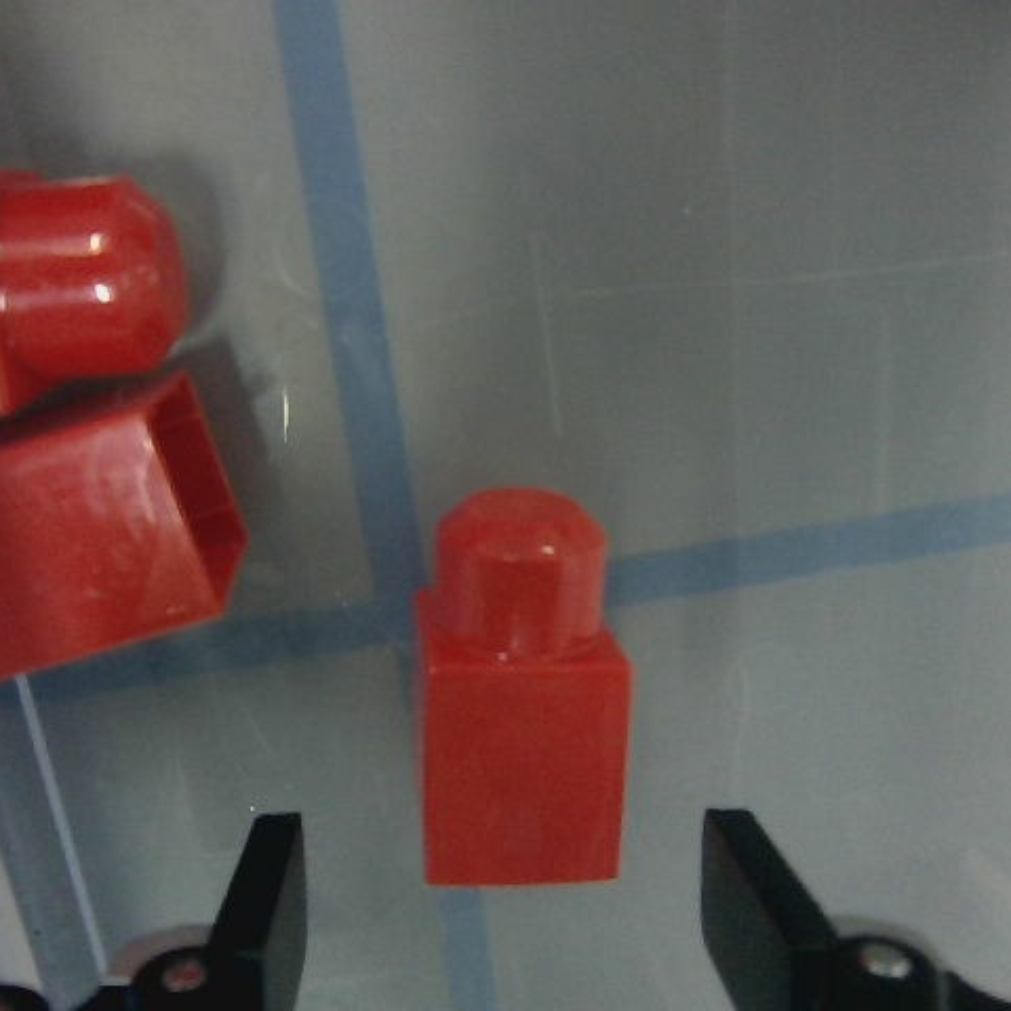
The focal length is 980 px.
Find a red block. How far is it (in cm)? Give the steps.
Position in the image: (525, 675)
Edge pixels: (519, 489), (529, 882)
Apparent size = √((529 − 519)² + (882 − 489)²) = 393 px
Actual size ≈ 6.0 cm
Depth = focal length × actual size ÷ apparent size = 980 × 6.0 ÷ 393 = 15.0 cm
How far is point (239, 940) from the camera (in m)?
0.117
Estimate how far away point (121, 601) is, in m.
0.133
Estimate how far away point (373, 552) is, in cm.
17.5
